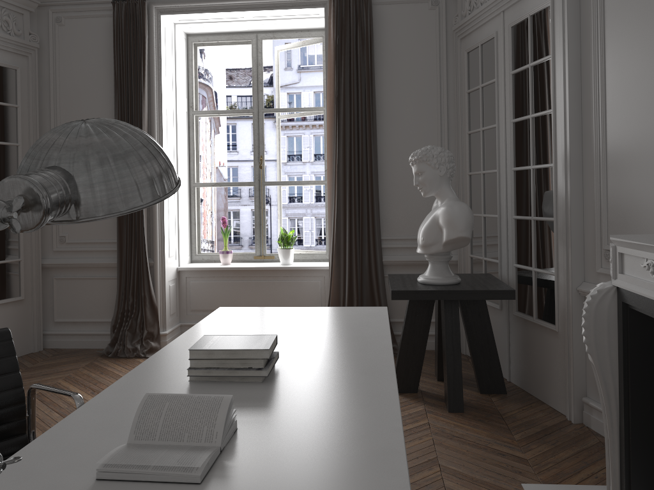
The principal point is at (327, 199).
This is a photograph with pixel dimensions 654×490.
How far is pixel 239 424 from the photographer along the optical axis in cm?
145

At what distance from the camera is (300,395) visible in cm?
166

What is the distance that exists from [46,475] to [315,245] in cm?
737

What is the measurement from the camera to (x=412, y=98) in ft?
16.1

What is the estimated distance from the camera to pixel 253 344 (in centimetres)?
184

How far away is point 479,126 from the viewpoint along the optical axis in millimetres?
4404

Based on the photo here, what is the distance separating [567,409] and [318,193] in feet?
18.4

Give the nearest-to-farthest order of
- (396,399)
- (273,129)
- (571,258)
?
(396,399) → (571,258) → (273,129)

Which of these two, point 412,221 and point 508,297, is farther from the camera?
point 412,221

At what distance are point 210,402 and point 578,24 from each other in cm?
298

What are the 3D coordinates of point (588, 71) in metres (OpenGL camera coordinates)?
(1.48, 0.73, -3.20)

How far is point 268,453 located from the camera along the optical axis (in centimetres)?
128

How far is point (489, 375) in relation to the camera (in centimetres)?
376

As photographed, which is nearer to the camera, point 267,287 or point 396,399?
point 396,399

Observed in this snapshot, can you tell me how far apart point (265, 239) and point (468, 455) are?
10.6 feet

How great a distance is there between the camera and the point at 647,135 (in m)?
2.77

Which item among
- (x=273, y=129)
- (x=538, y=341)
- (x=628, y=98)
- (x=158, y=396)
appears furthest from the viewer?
(x=273, y=129)

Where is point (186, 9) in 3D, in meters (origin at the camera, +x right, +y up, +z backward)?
(-1.26, 1.70, -5.05)

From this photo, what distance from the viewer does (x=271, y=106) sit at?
337 inches

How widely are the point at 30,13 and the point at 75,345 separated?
3.04 m

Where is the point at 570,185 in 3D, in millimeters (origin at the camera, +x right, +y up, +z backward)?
(1401, 80, -3247)

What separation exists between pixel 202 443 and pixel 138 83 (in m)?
4.27

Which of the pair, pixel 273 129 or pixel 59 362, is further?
pixel 273 129
